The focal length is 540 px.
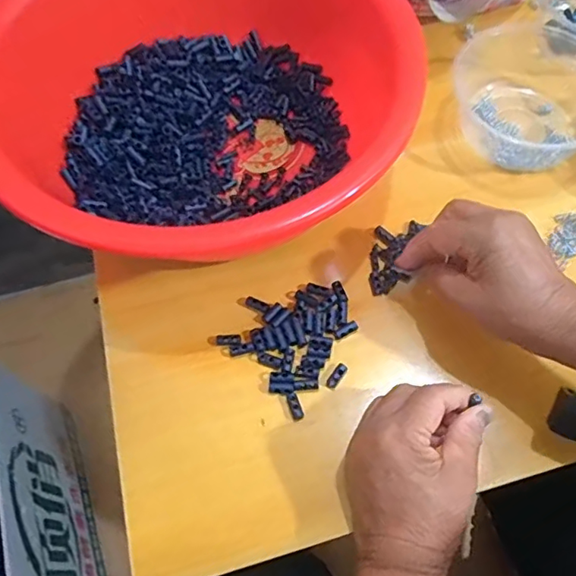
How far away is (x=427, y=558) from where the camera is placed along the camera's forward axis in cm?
29.3

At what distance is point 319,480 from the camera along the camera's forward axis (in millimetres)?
373

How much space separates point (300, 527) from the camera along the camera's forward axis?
356 millimetres

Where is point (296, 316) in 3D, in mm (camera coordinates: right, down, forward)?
(7, 22, 422)

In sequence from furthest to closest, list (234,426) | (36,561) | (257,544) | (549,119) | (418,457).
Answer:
(36,561), (549,119), (234,426), (257,544), (418,457)

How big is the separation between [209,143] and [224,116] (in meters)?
0.033

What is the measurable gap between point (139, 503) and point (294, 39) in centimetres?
41.6

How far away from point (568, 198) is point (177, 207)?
1.109ft

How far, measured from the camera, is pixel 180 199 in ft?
1.515

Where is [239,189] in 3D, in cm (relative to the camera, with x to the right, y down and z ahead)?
(-4.0, -8.4, 47.6)

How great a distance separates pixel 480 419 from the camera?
0.340 m

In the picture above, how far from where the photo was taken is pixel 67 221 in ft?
1.158

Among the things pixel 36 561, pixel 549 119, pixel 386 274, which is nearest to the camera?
pixel 386 274

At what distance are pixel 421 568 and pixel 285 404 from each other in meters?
0.147

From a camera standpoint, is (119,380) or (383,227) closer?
(119,380)

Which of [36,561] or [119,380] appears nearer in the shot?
[119,380]

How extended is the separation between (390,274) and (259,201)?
12.8cm

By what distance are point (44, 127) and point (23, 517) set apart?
1.401 feet

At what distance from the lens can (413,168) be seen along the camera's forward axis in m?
0.485

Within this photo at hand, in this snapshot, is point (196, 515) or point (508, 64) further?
point (508, 64)

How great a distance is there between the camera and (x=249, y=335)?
1.374 feet

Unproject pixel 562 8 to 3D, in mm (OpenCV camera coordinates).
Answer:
(280, -284, 543)

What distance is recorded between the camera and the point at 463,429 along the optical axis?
336 millimetres
